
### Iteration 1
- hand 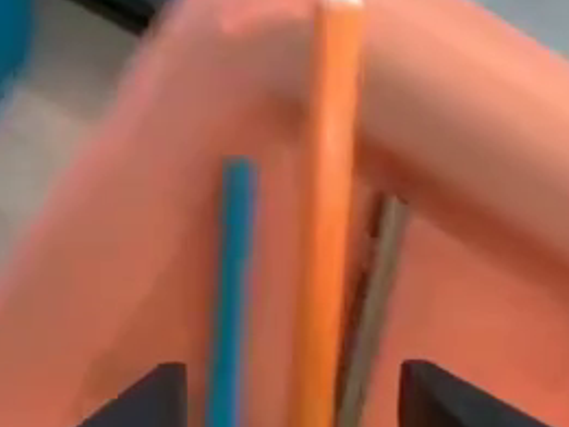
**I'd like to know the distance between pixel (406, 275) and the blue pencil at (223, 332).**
The actual distance between pixel (406, 275) and the blue pencil at (223, 332) is close to 0.046 m.


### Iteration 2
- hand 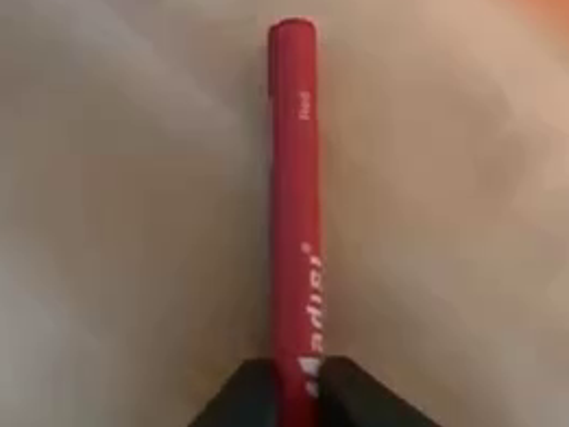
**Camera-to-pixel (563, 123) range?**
The z-distance from the camera to pixel (563, 123) is 0.124 m.

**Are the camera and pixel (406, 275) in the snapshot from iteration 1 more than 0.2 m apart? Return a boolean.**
false

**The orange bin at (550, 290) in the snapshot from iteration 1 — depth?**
The depth of the orange bin at (550, 290) in the snapshot from iteration 1 is 0.171 m.

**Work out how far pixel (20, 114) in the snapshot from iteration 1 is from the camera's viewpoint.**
From the lens, pixel (20, 114) in the snapshot from iteration 1 is about 0.167 m away.

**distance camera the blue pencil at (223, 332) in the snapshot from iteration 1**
From where the picture was taken, the blue pencil at (223, 332) in the snapshot from iteration 1 is about 0.156 m away.

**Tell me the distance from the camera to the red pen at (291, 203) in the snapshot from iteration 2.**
The camera is separated from the red pen at (291, 203) in the snapshot from iteration 2 by 0.105 m.

